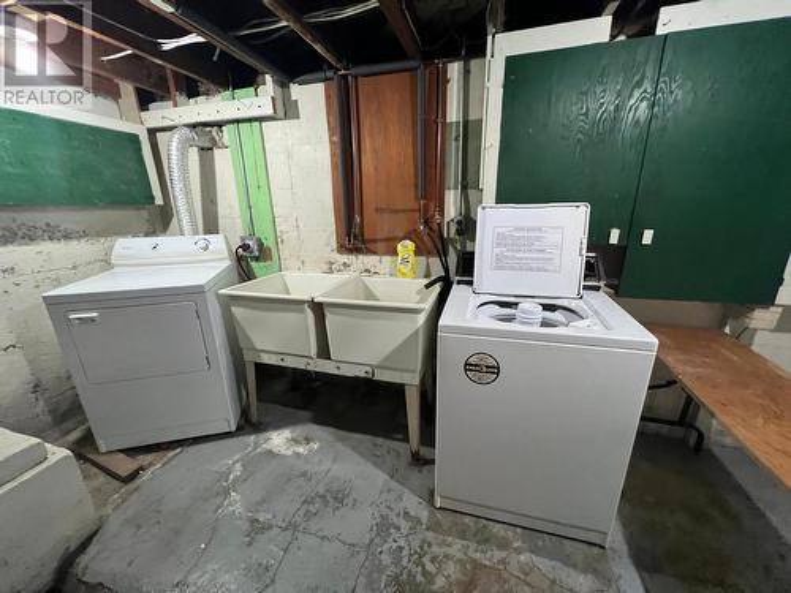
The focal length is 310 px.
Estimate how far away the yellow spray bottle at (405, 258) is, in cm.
204.1
